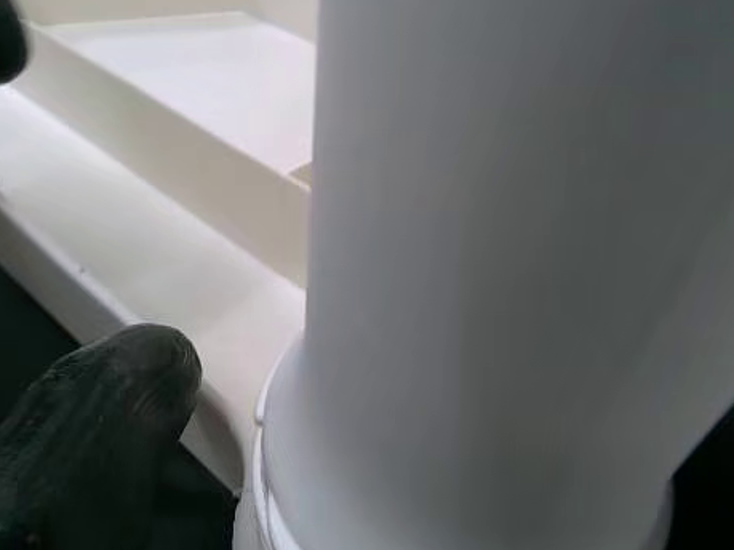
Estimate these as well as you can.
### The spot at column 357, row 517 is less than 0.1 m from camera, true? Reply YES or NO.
YES

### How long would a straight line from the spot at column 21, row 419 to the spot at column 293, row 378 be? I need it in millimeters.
29 mm

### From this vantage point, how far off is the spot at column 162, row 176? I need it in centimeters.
18.9 cm

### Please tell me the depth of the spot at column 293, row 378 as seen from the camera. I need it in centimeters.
6.8 cm

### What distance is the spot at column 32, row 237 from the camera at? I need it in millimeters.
130 mm

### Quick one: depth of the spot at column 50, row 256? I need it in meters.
0.127 m

